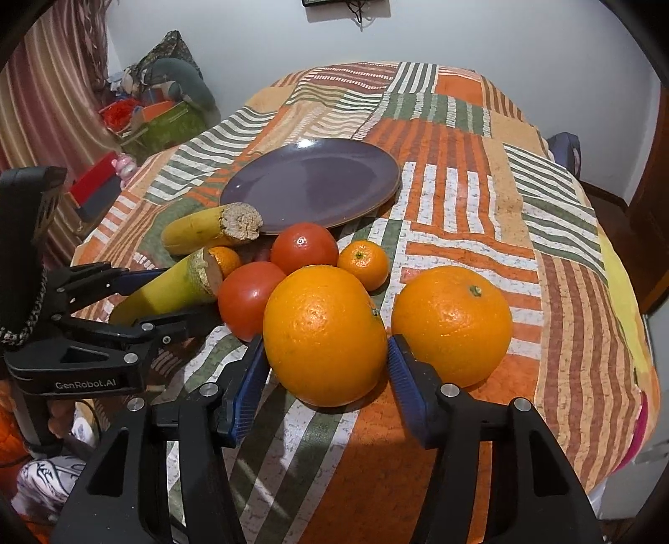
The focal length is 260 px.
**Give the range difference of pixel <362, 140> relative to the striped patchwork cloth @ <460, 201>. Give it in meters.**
Around 0.104 m

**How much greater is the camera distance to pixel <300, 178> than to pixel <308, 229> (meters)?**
Around 0.103 m

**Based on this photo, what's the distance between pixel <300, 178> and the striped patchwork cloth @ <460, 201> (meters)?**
Around 0.171 m

